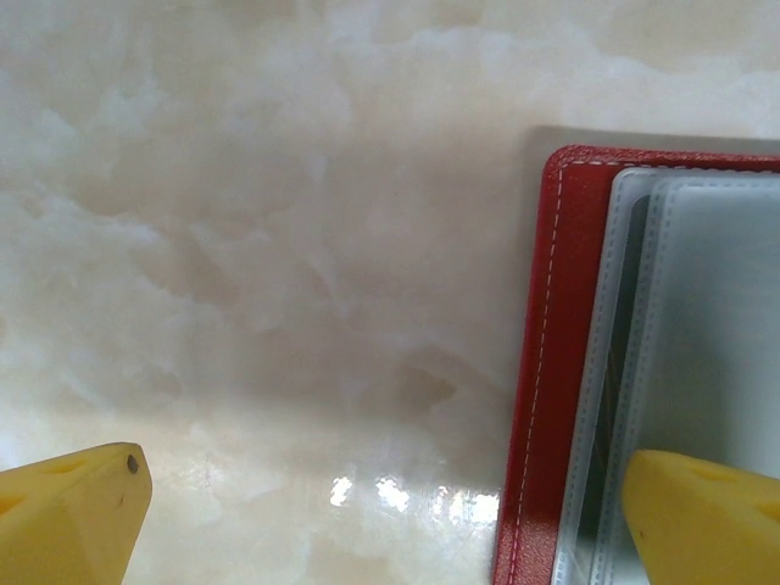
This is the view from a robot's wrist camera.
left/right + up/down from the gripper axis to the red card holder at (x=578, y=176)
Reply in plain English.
To center the red card holder at (x=578, y=176) on the tool axis, the gripper moves 3.7 cm to the right and 5.2 cm up.
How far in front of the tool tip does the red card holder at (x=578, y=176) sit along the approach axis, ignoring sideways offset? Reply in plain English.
The gripper's remaining advance to be level with the red card holder at (x=578, y=176) is 2.4 cm.
